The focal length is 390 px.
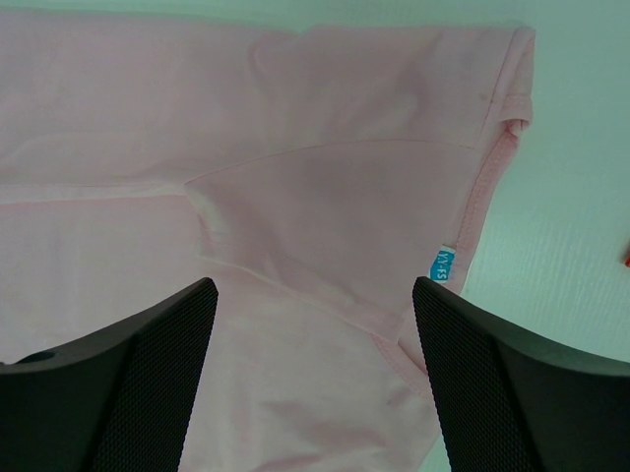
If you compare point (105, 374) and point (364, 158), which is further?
point (364, 158)

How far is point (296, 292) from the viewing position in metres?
0.258

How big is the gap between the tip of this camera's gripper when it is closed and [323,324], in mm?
117

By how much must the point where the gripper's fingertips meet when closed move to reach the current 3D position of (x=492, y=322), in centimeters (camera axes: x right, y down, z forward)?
(4.7, 0.3, -5.2)

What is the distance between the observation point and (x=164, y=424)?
101mm

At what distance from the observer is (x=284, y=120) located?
9.52 inches

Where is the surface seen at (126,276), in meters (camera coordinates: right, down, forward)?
(-0.137, 0.026, 0.277)

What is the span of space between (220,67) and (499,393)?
0.784ft

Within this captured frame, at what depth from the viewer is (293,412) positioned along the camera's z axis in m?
0.272

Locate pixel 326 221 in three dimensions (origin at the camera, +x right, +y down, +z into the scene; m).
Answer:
(0.007, -0.013, 0.247)

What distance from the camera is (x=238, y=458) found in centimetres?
28.5

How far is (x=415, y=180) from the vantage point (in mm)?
235

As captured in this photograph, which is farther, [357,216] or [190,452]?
[190,452]

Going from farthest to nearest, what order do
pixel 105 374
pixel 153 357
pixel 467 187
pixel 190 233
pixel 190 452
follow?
pixel 190 452 → pixel 190 233 → pixel 467 187 → pixel 153 357 → pixel 105 374

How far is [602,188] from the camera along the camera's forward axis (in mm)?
227

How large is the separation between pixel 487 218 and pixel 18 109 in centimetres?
33.0

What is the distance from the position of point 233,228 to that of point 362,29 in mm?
146

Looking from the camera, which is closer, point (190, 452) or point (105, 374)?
point (105, 374)

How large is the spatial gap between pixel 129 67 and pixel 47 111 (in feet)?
0.229

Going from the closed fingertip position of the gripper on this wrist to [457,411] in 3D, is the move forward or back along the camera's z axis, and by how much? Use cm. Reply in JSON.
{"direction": "back", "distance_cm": 4.5}

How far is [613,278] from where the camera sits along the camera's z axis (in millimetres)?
233

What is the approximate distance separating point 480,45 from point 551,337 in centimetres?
18.2

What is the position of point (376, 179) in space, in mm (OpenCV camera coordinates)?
(38, -38, 239)

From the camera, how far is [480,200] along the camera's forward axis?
22.8cm

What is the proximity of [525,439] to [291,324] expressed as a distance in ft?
0.661

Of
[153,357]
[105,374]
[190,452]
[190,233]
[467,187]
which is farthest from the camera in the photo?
[190,452]

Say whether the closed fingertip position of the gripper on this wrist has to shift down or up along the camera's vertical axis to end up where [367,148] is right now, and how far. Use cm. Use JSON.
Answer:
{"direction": "up", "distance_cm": 7.5}
